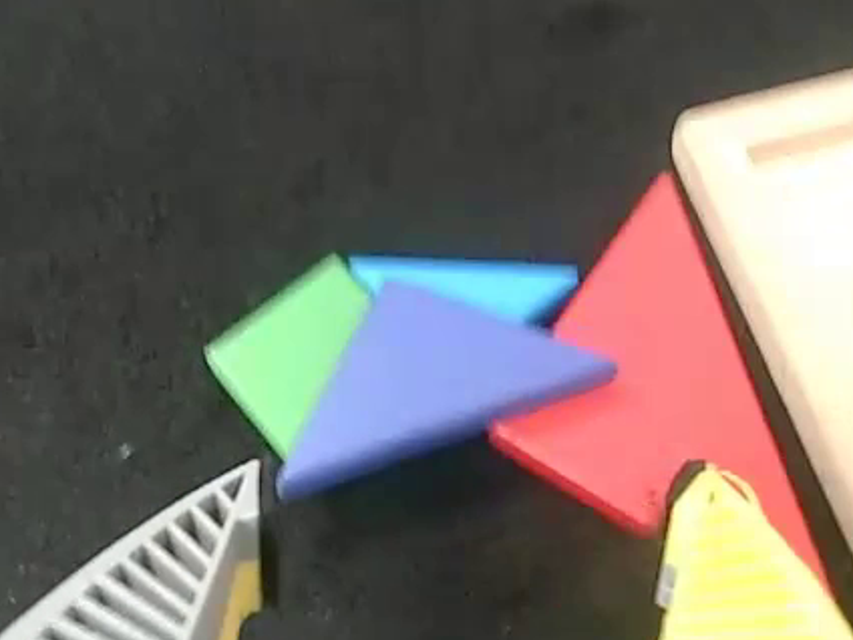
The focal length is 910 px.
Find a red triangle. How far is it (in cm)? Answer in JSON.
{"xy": [668, 397], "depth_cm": 17.2}
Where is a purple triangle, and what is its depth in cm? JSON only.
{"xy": [427, 377], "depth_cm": 16.9}
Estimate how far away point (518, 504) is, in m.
0.173
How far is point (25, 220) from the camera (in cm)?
22.2
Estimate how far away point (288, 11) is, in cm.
24.0
